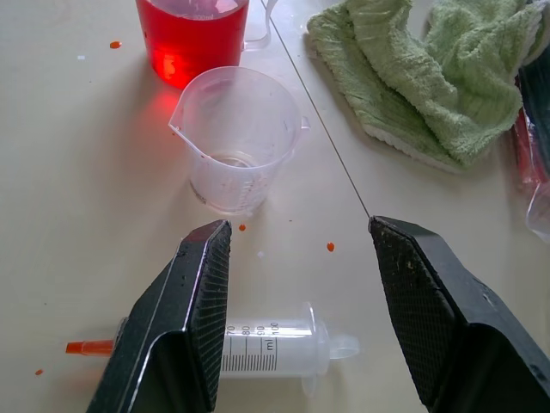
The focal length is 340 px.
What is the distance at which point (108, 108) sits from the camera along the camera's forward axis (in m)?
0.297

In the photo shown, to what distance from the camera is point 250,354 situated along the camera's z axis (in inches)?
8.47

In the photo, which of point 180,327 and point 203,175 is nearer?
point 180,327

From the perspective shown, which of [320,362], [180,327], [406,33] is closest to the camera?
[180,327]

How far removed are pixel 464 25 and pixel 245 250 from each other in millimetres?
333

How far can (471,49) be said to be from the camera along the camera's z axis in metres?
0.340

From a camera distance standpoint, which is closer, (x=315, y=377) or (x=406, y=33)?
(x=315, y=377)

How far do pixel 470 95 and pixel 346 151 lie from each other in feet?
0.464

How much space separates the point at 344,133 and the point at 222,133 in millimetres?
127

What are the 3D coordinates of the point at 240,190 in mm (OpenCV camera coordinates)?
(-22, -10, 235)

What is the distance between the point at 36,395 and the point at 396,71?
0.373 metres

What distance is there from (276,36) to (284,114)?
17.3 cm

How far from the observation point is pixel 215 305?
0.076 m

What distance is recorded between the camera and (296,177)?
0.306m

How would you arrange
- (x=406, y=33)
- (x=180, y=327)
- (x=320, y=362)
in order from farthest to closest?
(x=406, y=33)
(x=320, y=362)
(x=180, y=327)

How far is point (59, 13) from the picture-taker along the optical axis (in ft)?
1.062

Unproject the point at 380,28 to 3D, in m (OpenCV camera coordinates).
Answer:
(0.105, -0.172, 0.330)

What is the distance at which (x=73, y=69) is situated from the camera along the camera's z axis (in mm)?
304

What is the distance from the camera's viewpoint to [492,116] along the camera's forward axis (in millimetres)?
341

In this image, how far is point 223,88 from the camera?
0.238 metres

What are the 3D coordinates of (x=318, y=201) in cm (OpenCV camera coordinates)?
(4.1, -0.4, 30.1)

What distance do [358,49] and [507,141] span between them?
0.613 ft
